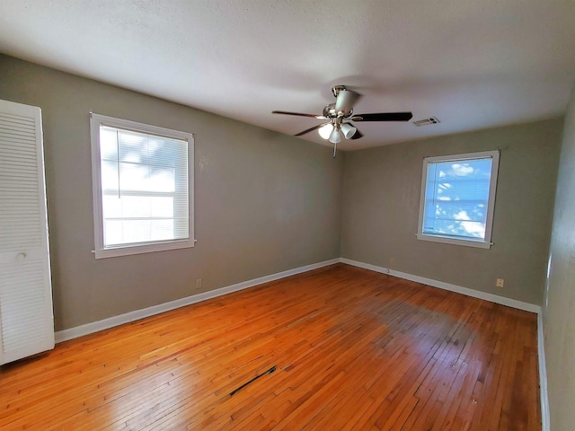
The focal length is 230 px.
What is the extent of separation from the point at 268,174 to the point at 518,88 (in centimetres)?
305

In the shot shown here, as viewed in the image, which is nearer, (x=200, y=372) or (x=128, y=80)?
(x=200, y=372)

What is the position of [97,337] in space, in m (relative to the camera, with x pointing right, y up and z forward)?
(-1.90, -1.22, 2.35)

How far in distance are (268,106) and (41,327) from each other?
10.0 feet

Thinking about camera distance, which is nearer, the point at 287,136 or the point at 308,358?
the point at 308,358

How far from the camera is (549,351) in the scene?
5.98ft

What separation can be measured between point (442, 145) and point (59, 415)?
5275mm

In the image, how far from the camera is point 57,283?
2.23m

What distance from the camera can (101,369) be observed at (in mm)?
1911

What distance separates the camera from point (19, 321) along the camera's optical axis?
190cm

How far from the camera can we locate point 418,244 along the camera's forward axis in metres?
4.21

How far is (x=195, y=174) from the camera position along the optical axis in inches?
120

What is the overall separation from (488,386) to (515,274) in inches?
87.2

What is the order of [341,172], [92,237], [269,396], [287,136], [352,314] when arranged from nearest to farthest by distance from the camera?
[269,396] → [92,237] → [352,314] → [287,136] → [341,172]

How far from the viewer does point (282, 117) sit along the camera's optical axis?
10.4 feet

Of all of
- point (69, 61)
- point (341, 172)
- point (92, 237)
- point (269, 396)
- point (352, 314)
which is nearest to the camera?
point (269, 396)

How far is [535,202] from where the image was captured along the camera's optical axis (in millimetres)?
3119

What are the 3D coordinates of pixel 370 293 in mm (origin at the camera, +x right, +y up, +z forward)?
(1293, -1209, 3645)

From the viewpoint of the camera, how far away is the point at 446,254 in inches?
153

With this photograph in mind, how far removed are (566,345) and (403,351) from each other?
48.4 inches

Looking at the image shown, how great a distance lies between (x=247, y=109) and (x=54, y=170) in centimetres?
206

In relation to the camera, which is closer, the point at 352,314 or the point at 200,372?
the point at 200,372

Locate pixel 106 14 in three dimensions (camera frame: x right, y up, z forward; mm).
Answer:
(-1133, 1256, 1466)
